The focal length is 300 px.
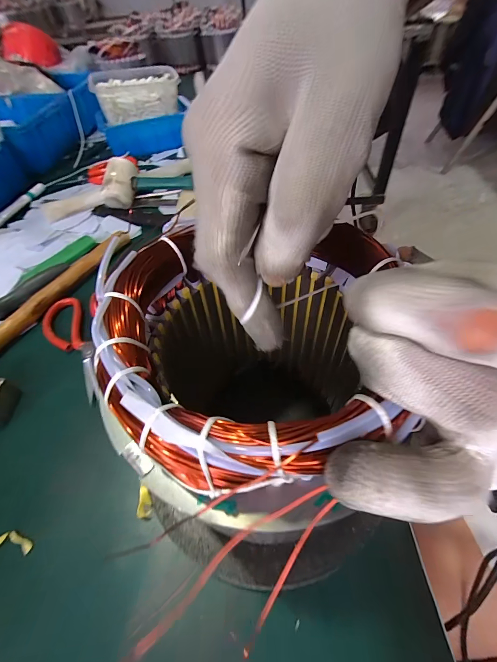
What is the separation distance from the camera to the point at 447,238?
166.1cm

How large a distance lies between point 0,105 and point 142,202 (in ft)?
1.324

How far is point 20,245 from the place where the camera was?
0.429 m

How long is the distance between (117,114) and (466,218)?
1.826m

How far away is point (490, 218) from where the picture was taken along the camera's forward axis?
65.77 inches

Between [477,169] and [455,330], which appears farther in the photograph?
[477,169]

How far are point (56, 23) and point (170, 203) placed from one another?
1.637 metres

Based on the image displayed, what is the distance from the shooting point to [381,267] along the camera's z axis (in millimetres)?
132

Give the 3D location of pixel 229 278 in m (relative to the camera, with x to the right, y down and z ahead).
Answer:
(-0.007, -0.020, 0.111)

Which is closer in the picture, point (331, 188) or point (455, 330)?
point (455, 330)

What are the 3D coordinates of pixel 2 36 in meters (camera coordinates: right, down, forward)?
(-0.563, -0.675, 0.682)

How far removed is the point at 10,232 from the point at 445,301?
1.885 feet

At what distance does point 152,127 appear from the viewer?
0.573 meters

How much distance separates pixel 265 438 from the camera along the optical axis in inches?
3.36

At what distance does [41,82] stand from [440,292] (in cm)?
92.6

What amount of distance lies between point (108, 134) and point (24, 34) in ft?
1.323

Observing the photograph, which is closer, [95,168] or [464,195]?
[95,168]

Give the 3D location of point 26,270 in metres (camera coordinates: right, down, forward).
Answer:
(-0.294, -0.080, 0.395)

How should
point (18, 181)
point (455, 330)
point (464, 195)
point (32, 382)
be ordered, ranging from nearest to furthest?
1. point (455, 330)
2. point (32, 382)
3. point (18, 181)
4. point (464, 195)

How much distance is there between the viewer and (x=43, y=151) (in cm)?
57.4

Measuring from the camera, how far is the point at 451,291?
0.074 m

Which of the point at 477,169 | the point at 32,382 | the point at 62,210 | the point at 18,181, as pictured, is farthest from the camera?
the point at 477,169

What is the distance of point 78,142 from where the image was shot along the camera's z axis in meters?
0.652
